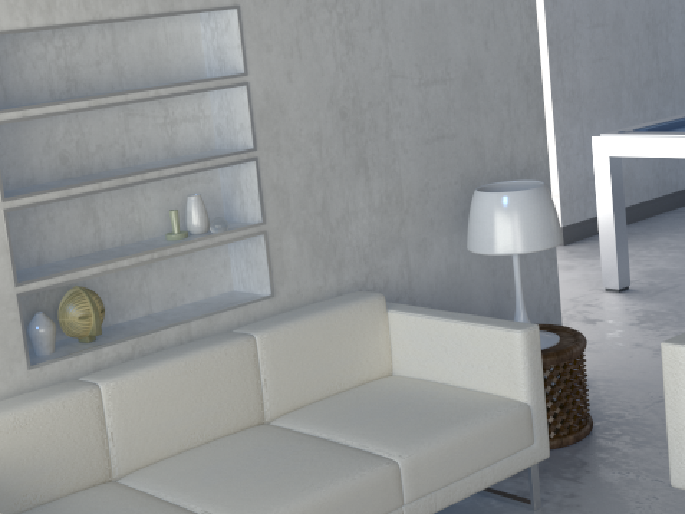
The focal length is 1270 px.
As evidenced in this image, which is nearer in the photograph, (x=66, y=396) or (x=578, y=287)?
(x=66, y=396)

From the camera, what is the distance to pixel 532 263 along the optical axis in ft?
17.2

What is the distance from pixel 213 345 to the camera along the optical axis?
154 inches

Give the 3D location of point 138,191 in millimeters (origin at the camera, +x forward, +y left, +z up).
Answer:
(4199, 675, 217)

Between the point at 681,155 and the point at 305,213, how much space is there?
2523 millimetres

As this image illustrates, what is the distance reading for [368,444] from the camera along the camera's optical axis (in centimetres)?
374

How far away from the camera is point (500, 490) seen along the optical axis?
4258 mm

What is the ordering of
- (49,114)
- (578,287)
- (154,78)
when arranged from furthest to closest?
(578,287) → (154,78) → (49,114)

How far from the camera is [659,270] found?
702 cm

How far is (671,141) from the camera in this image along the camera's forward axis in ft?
20.3

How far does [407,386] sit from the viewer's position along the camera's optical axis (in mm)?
4207

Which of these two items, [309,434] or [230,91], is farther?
[230,91]

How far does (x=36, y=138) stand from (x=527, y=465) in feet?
6.03

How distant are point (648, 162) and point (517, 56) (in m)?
3.65

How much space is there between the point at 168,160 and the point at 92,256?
0.43 meters

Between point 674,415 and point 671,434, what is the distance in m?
0.06

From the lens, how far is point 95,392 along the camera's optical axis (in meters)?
3.64

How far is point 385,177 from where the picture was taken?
4.64 metres

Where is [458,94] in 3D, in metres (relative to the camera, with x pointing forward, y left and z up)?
(4.87, -0.45, 0.62)

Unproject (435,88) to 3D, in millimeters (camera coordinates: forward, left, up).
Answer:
(4781, -351, 636)

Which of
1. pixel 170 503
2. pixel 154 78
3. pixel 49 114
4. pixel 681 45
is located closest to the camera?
pixel 170 503

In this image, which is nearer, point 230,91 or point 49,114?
point 49,114

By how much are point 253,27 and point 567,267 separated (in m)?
3.61
